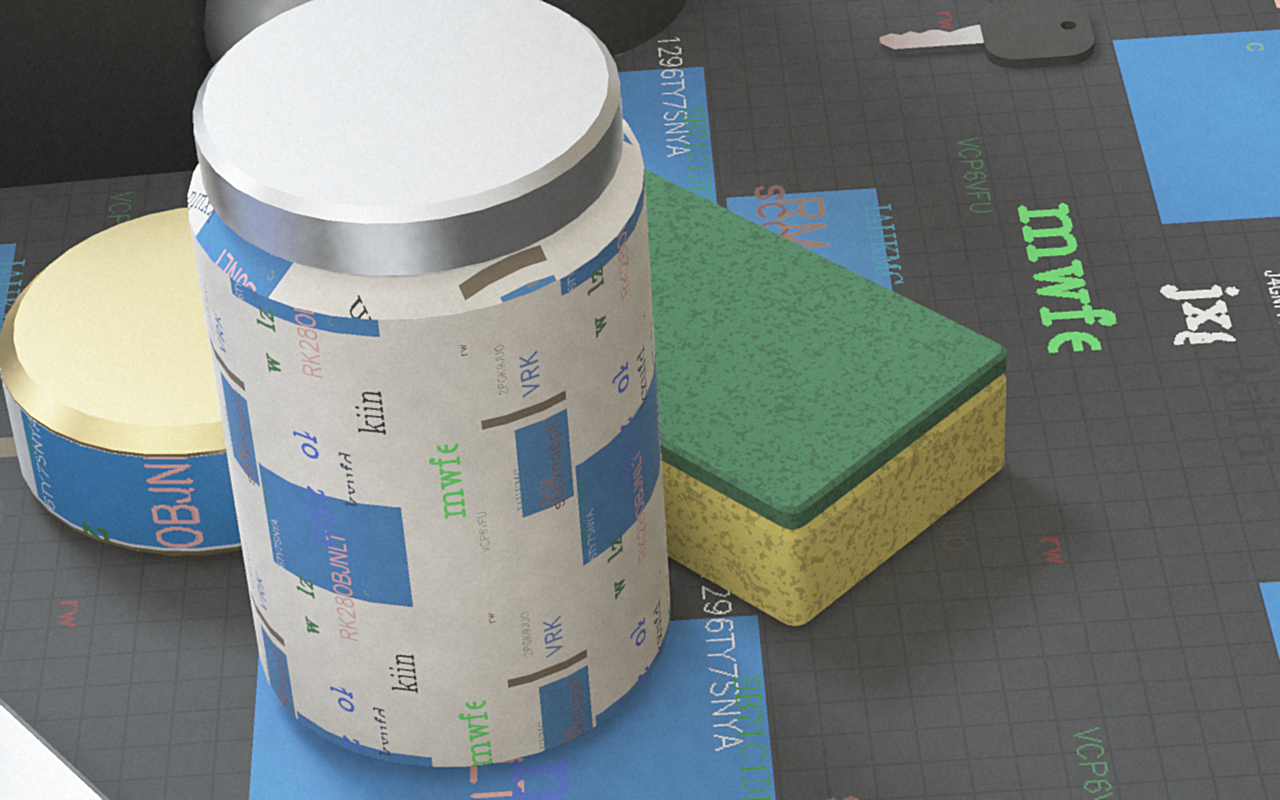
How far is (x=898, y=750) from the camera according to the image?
0.668 metres

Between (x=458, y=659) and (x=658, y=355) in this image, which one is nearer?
(x=458, y=659)

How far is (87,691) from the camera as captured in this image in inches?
27.26

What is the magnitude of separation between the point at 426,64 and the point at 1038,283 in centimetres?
20.9

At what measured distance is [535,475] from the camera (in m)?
0.623

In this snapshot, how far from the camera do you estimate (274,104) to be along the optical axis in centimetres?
61.3

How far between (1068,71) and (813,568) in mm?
209

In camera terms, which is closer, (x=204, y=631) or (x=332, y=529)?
(x=332, y=529)

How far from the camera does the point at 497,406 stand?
610 mm

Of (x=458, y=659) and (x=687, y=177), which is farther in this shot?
(x=687, y=177)

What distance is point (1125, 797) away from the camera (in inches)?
25.79

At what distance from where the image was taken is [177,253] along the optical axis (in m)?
0.748

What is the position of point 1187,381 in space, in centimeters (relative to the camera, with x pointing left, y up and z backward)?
(-11.9, 0.4, -75.2)

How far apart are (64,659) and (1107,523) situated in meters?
0.215

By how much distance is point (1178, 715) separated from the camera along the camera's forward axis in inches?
26.44

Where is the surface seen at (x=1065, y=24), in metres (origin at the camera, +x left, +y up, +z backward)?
(-0.106, 0.093, -0.861)

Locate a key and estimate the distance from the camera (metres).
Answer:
(1012,35), 0.857 metres

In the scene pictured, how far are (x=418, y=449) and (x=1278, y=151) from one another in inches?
11.31
